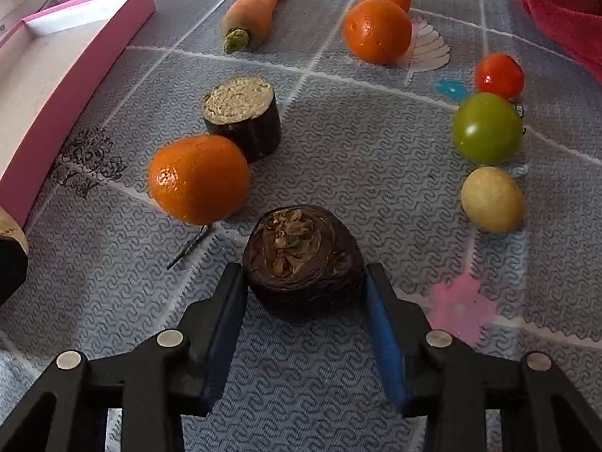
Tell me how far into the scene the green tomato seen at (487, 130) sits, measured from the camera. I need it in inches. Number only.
5.3
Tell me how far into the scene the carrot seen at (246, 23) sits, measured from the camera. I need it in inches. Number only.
7.6
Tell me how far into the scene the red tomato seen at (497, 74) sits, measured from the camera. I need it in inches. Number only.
6.4
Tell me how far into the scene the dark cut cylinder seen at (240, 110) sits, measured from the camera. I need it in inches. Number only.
5.8
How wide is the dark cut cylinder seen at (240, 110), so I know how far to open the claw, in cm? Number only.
3.2
